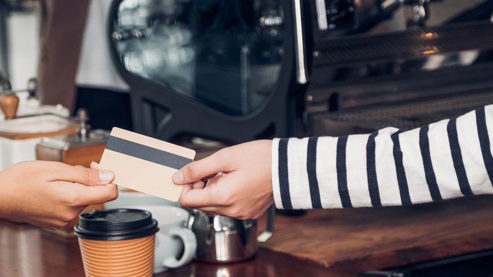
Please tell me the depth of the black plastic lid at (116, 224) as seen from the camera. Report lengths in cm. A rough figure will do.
The depth is 140 centimetres.
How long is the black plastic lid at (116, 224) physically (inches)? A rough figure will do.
About 3 inches.
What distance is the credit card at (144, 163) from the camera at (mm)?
It's 1393 millimetres away.
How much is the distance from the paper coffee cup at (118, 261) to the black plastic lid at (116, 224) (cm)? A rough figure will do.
About 4 centimetres, straight-line.
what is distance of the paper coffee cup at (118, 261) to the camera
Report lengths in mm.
Somewhere near 1406 millimetres.
